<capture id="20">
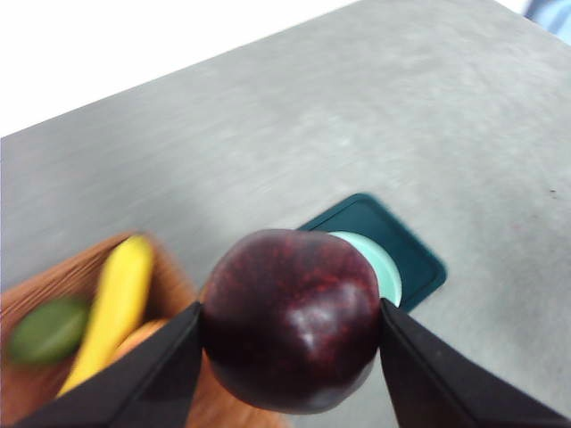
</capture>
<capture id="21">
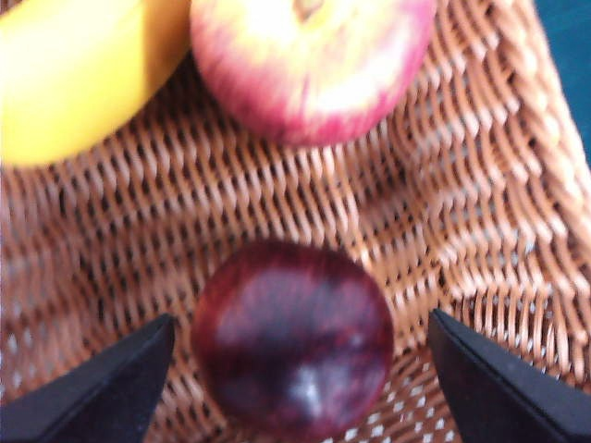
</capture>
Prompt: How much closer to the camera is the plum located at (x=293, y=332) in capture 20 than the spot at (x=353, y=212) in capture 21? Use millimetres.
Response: 73mm

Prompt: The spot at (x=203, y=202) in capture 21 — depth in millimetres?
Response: ~166mm

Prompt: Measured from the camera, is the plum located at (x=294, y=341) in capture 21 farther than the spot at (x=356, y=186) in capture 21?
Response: No

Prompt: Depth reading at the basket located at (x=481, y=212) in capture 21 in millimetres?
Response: ~147mm

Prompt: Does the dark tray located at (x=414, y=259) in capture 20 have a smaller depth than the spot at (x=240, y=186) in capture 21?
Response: No

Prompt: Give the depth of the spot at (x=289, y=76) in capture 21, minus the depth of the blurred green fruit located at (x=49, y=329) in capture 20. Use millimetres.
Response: -266mm

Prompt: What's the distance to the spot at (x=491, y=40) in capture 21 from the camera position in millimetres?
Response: ~127mm

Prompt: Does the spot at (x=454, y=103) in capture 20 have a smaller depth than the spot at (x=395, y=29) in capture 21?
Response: No

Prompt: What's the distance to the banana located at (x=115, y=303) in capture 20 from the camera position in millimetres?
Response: ~385mm

